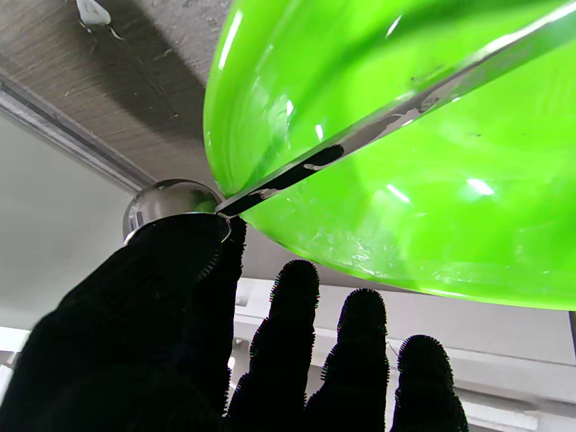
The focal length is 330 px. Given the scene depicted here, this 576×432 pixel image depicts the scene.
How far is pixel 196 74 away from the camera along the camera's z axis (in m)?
0.126

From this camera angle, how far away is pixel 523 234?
0.139 meters

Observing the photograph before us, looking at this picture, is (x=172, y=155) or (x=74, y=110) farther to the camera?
(x=172, y=155)

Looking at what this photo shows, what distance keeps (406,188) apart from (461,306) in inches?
11.67

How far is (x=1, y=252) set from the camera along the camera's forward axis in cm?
11.6

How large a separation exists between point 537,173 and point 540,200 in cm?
1.2

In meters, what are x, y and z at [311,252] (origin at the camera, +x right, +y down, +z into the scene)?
(0.009, 0.015, 0.136)

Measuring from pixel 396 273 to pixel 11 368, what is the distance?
789 mm

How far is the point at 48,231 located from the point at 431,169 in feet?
0.537

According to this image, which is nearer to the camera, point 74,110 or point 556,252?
point 556,252

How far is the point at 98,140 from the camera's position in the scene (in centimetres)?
18.3

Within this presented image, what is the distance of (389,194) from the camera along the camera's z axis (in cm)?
13.8

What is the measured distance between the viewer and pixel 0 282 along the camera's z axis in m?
0.112

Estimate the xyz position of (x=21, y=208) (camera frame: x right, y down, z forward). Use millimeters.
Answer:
(-114, -3, 129)

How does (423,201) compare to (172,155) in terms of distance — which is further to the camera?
(172,155)

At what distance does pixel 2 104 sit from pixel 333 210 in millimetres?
181

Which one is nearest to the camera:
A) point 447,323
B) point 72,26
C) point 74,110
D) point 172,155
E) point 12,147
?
point 72,26

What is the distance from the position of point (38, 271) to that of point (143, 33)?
0.104 meters

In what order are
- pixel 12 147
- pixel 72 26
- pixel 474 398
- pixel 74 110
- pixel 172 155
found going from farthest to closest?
1. pixel 474 398
2. pixel 172 155
3. pixel 74 110
4. pixel 12 147
5. pixel 72 26

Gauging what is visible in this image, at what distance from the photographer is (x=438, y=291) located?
15.2cm

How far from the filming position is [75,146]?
18.5cm

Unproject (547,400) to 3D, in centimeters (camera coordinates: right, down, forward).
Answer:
(23.0, 16.4, 30.6)

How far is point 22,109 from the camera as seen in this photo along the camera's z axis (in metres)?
0.164
